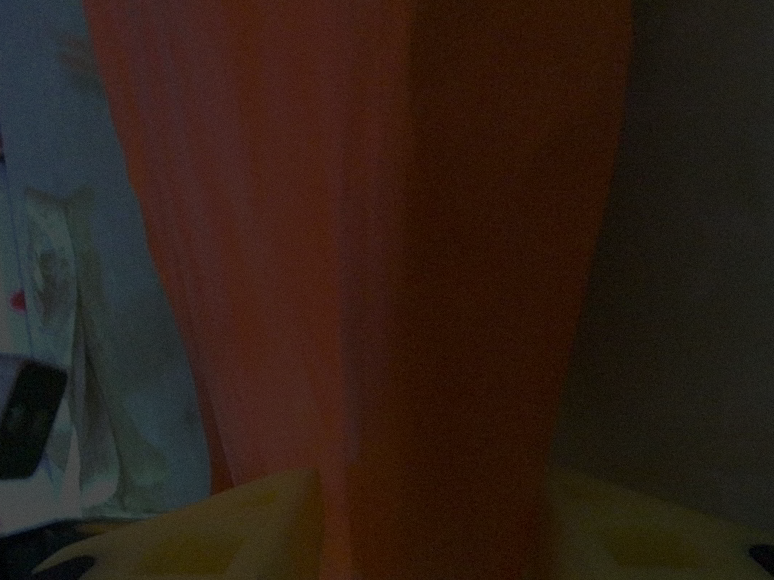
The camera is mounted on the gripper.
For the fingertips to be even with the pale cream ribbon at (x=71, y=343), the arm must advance 260 mm.
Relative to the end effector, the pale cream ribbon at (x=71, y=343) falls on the left.
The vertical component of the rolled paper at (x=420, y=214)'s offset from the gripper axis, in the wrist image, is 48 mm up.
